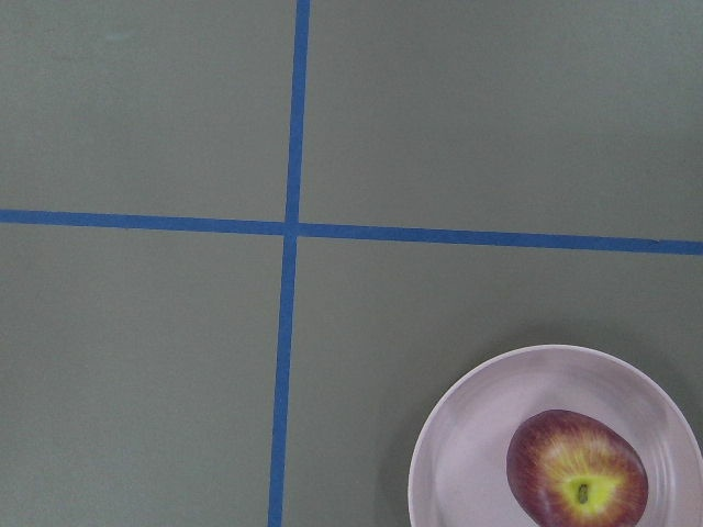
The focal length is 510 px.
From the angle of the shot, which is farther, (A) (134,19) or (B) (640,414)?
(A) (134,19)

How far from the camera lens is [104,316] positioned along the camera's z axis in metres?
0.382

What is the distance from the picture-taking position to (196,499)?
374mm

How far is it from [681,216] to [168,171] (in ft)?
1.261

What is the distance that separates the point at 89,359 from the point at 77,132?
0.173m

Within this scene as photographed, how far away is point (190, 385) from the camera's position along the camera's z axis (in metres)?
0.378

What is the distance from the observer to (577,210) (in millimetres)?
378

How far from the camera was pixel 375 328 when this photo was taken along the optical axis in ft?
1.237

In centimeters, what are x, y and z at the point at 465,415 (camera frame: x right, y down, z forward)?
(8.1, 10.7, 36.4)

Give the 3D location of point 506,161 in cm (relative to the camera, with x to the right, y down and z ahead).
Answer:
(11.6, -7.8, 38.1)

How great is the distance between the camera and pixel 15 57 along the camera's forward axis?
39.4 cm

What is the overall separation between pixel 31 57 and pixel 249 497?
0.375m

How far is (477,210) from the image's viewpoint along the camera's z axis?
0.380 m

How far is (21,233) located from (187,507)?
24.1 cm

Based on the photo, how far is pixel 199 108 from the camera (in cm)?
38.8

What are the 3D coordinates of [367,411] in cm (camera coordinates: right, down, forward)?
(1.2, 10.7, 37.4)

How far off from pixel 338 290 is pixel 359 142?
0.113m

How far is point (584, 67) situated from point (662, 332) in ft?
0.673

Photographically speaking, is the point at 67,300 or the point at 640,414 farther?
the point at 67,300

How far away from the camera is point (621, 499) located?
0.294 metres
